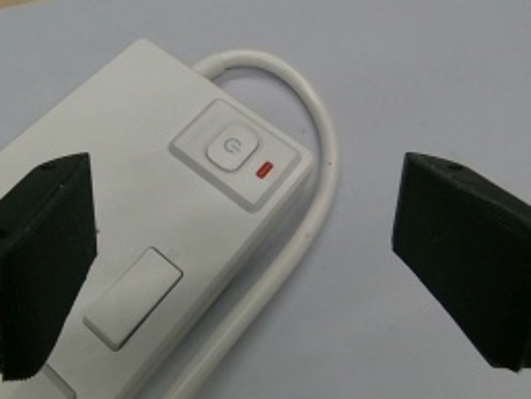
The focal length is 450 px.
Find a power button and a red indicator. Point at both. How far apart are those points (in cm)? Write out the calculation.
Power button: pixel (229, 149), depth ≈ 15.4 cm
Red indicator: pixel (266, 171), depth ≈ 15.0 cm
Gap across the image ≈ 1.5 cm
Depth gap = 15.4 − 15.0 = 0.4 cm
Distance = √(gap across the image² + depth gap²) = √(1.5² + 0.4²) = 1.6 cm
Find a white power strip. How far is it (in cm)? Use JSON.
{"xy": [120, 272], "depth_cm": 13.6}
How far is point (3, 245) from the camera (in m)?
0.067
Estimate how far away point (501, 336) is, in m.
0.076
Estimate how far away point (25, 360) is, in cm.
7.3
